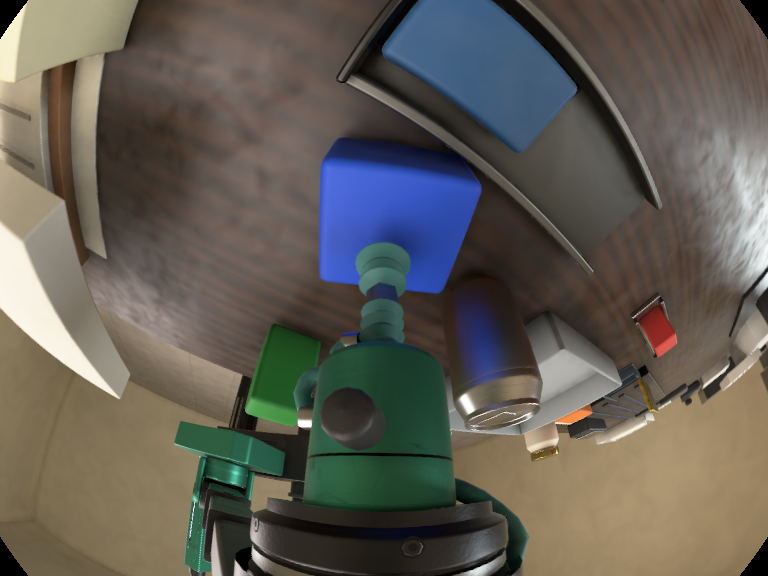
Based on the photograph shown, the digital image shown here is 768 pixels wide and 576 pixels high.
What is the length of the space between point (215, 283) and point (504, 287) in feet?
0.81

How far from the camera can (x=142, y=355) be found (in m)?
2.03

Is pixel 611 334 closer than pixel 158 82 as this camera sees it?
No

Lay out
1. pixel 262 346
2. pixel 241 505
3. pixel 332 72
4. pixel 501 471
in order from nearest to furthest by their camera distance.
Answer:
pixel 332 72
pixel 262 346
pixel 241 505
pixel 501 471

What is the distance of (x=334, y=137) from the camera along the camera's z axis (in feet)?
0.46

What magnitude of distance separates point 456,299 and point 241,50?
0.706 ft

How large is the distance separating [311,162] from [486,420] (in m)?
0.19

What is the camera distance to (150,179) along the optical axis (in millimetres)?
144

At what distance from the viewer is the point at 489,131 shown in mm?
117

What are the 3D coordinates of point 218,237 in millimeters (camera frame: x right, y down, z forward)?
(-129, -39, 186)

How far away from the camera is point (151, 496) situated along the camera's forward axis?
6.522 feet

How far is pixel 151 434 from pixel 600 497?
580.0cm

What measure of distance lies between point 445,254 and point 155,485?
4622 mm

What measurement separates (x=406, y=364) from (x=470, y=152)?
109mm

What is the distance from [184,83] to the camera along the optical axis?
0.10 metres

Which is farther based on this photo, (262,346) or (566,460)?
(566,460)

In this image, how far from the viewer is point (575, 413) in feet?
1.33

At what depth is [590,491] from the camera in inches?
74.28

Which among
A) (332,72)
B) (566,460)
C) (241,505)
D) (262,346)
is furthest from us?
(566,460)

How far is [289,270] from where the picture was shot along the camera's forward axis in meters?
0.21

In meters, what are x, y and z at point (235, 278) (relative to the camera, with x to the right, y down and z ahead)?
(-0.130, -0.008, 0.217)

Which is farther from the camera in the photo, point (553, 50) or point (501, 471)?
point (501, 471)

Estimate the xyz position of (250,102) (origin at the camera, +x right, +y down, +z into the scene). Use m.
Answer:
(-0.076, -0.105, 0.119)
